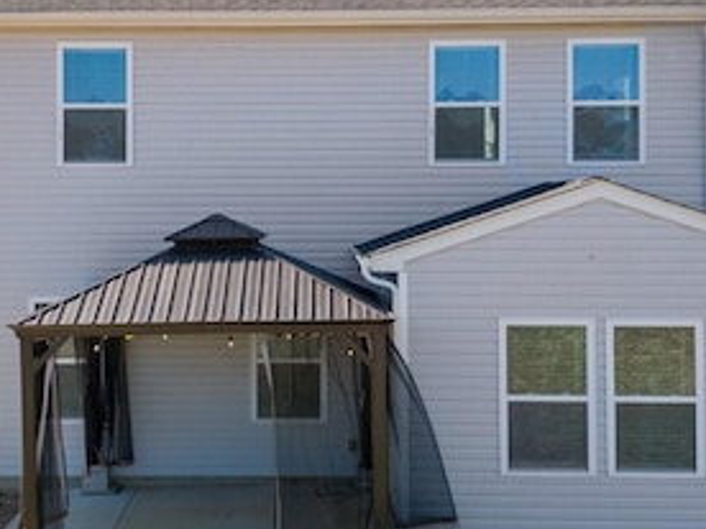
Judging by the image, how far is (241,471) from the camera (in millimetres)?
10495

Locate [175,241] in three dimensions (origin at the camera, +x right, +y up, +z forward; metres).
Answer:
(-1.90, 0.25, 9.33)

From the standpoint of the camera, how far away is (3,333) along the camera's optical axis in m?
10.1

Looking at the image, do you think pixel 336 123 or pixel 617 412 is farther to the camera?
pixel 336 123

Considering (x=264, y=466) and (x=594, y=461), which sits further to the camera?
(x=264, y=466)

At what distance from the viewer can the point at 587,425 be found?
877 centimetres

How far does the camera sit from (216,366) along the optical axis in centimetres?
1045

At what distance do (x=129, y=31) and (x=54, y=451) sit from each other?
4.91 metres

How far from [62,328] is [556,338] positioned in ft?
15.1

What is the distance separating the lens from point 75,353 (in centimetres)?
1000

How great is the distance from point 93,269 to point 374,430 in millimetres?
4238

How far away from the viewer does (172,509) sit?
957 cm

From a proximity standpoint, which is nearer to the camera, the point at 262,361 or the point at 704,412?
the point at 704,412

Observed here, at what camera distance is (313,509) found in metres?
8.56

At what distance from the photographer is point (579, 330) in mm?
8753

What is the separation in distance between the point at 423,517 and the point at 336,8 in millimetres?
5593

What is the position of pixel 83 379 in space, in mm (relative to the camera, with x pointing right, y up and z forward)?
(-2893, -1226, 9417)

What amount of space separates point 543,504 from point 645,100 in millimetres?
4792

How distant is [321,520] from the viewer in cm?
842

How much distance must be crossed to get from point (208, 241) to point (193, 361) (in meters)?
1.86

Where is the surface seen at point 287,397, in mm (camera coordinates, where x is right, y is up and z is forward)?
(-776, -1529, 10447)
